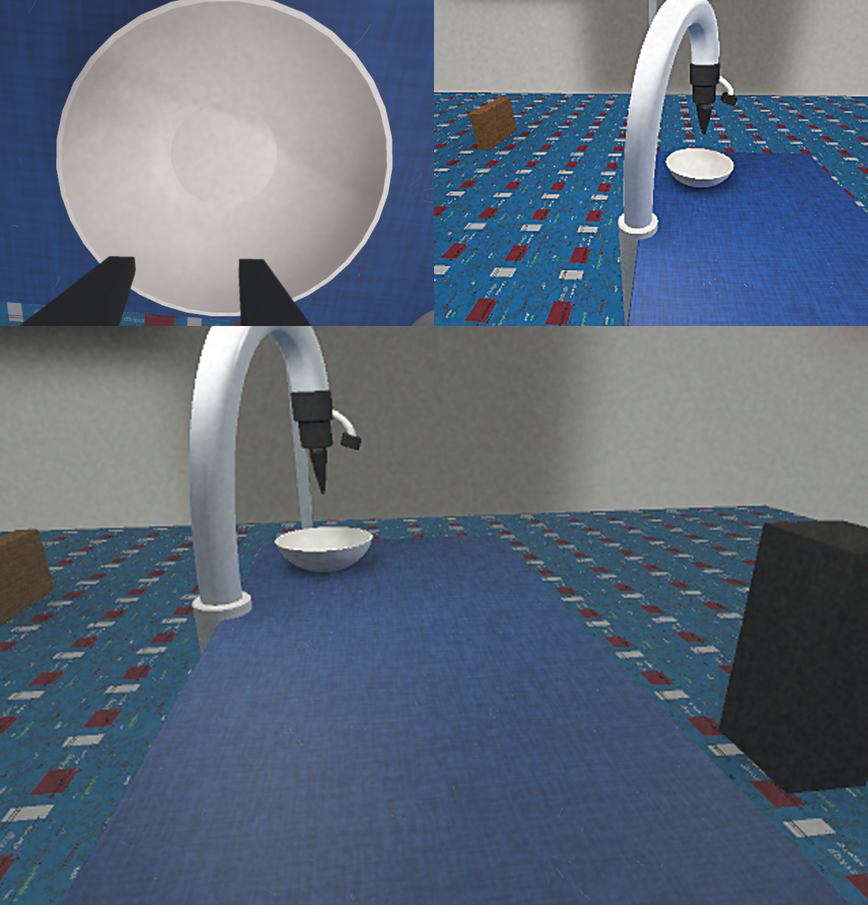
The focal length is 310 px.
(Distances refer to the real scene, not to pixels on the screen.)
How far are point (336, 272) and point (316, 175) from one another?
0.214ft

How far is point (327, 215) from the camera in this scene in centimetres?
21.4

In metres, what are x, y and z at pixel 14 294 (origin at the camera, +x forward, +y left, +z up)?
(0.275, 0.178, -0.115)

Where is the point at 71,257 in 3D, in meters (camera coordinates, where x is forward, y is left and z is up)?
(0.263, 0.122, -0.079)

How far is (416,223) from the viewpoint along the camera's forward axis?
247 millimetres

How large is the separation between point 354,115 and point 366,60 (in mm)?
54

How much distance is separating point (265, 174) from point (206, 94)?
7.3 centimetres

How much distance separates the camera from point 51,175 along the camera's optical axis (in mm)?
244

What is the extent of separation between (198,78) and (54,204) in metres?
0.152

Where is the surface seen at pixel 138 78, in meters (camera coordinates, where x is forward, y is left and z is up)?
(0.196, 0.048, 0.052)

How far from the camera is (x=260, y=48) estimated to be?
7.45 inches

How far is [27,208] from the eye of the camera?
252mm

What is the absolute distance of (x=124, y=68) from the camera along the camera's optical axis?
0.184m

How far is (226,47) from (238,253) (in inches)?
5.67

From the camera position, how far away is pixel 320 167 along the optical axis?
21.8cm

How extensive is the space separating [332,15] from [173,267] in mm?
203

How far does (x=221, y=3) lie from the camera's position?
0.514ft

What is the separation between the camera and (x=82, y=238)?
7.57 inches
